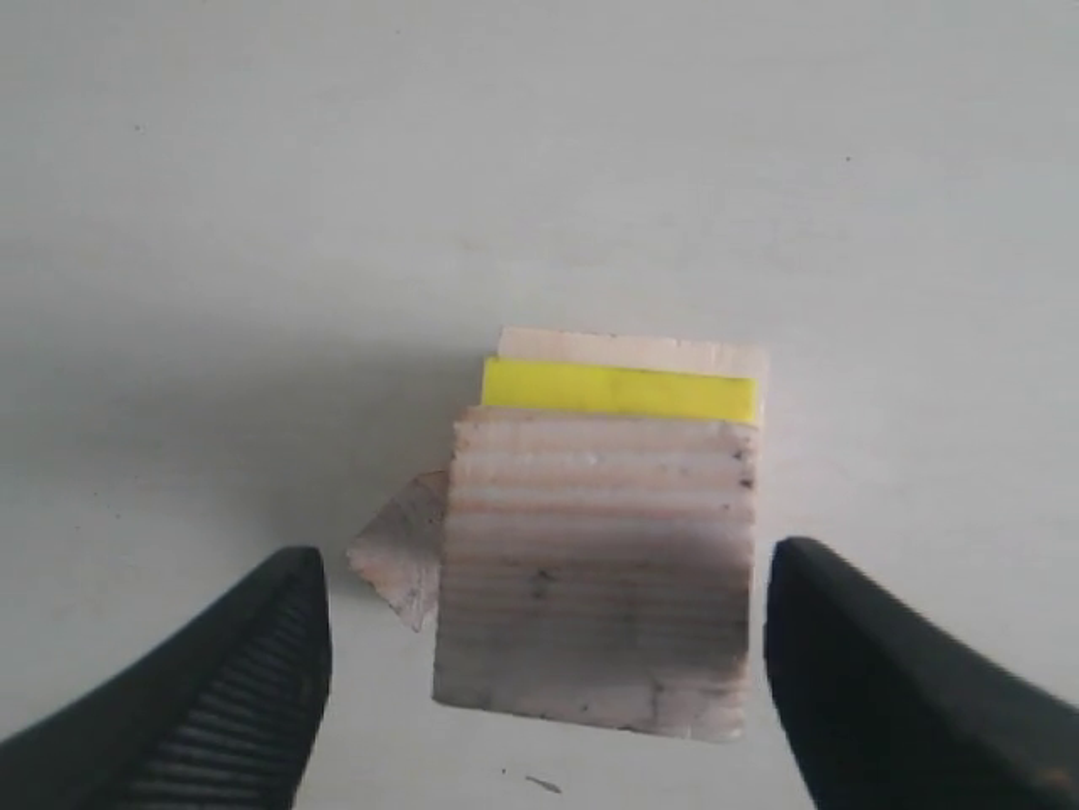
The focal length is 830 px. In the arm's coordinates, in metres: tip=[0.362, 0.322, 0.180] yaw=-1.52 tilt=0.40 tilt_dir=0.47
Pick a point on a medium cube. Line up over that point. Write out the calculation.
Medium cube: at (592, 566)
Where the gripper would land: (560, 581)
Error right in the picture ≈ 0.005 m
Error up in the picture ≈ 0.003 m
Picture right, in the arm's axes = (cos(yaw), sin(yaw)) = (cos(-1.52), sin(-1.52)) = (0.051, -0.999)
Picture up, in the arm's axes = (-sin(yaw), cos(yaw)) = (0.999, 0.051)
Move = error right · picture right + error up · picture up = 0.005 · (0.051, -0.999) + 0.003 · (0.999, 0.051) = (0.003, -0.005) m
Goal = tip + move = (0.362, 0.322) + (0.003, -0.005) = (0.365, 0.317) m
Distance to move = √(0.003² + (-0.005)²) = 0.006 m
Lined up to begin with (within 0.02 m)? 0.006 < 0.02, so yes
